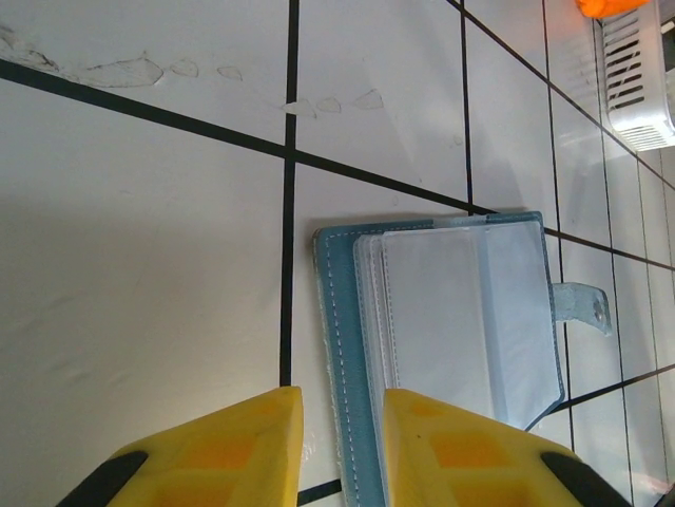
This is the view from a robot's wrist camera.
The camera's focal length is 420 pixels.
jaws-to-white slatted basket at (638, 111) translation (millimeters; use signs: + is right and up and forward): (233, 30, 270)
